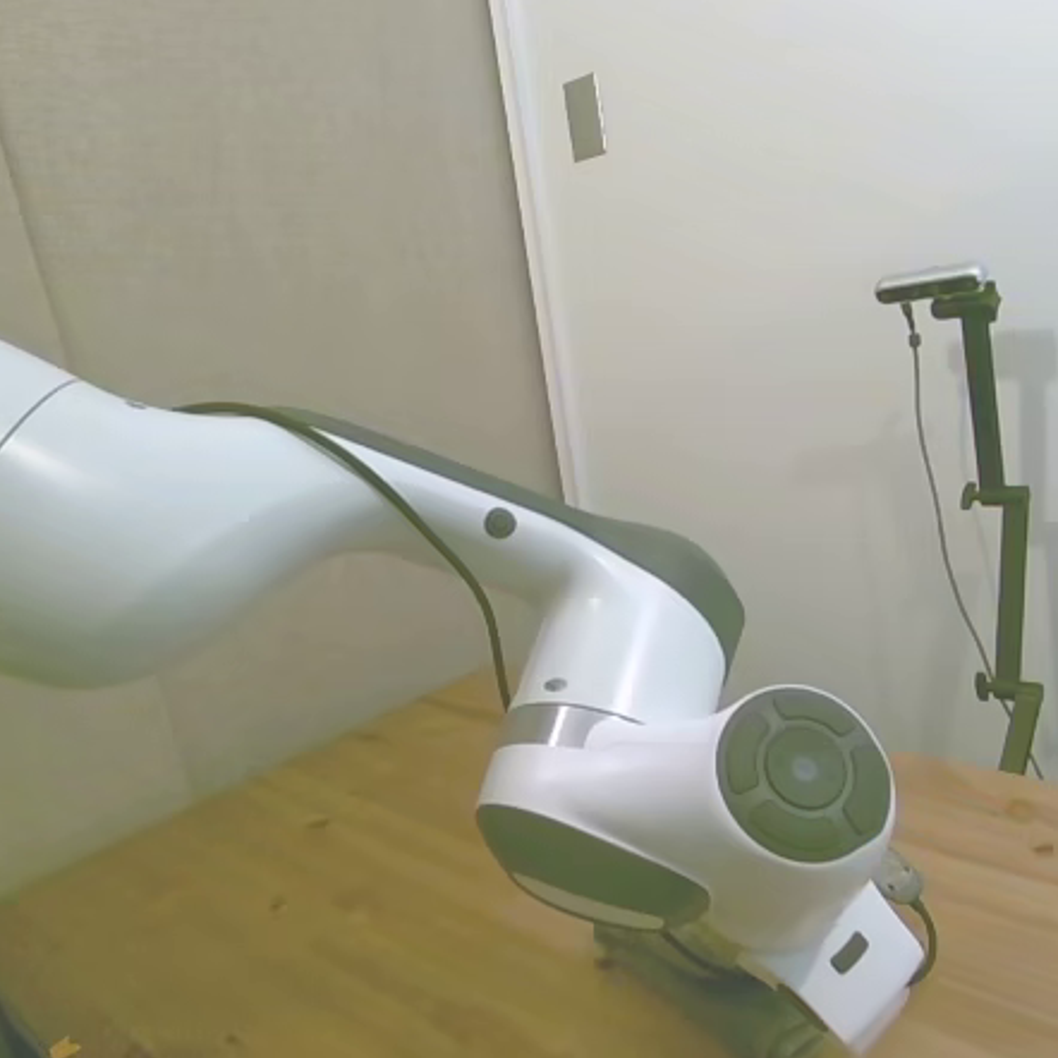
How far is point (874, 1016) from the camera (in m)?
0.455
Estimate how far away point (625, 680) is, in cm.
41.1
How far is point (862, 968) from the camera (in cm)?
45.9
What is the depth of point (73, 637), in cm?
31.7
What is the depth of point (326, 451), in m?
0.384
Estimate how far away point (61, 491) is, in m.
0.309
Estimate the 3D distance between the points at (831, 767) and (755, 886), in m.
0.059
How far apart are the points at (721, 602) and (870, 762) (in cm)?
11.6
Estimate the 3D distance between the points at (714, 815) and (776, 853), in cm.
2.7
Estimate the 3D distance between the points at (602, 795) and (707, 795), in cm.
4.7
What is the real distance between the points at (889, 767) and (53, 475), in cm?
32.1
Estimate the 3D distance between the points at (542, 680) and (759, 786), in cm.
11.8
